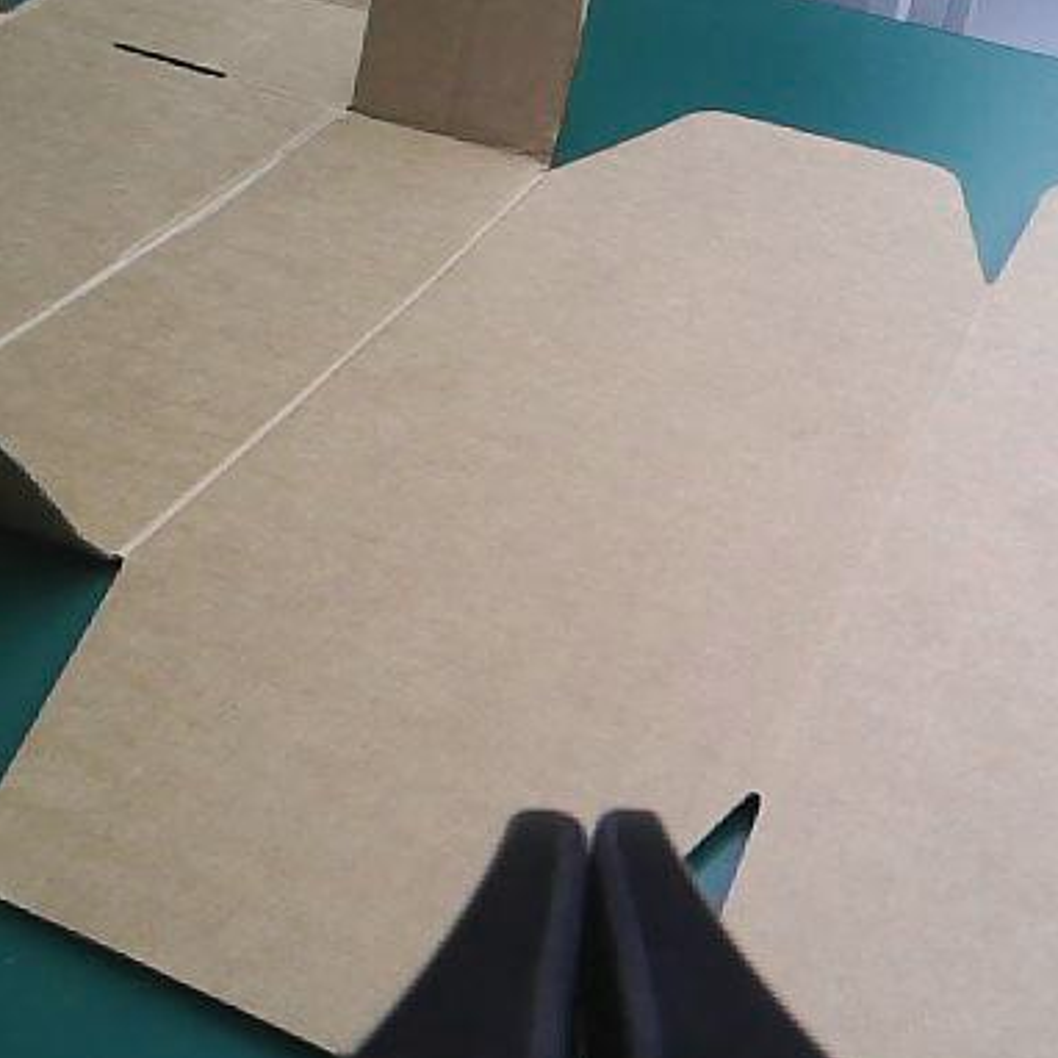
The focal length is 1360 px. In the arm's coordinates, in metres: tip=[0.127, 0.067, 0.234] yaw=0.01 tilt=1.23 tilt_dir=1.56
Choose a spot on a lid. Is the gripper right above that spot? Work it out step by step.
Lid: at (522, 502)
Going straight down, the gripper lands: below the picture
Gap right in the picture ≈ -0.008 m
Gap up in the picture ≈ 0.246 m
Picture right, in the arm's axes = (cos(yaw), sin(yaw)) = (cos(0.01), sin(0.01)) = (1.000, 0.010)
Picture up, in the arm's axes = (-sin(yaw), cos(yaw)) = (-0.010, 1.000)
Move = gap right × picture right + gap up × picture up = -0.008 × (1.000, 0.010) + 0.246 × (-0.010, 1.000) = (-0.010, 0.246) m
New position = tip + move = (0.127, 0.067) + (-0.010, 0.246) = (0.117, 0.313) m
Distance to move = √((-0.010)² + 0.246²) = 0.246 m
Lined up (within 0.02 m)? 0.246 ≥ 0.02, so no
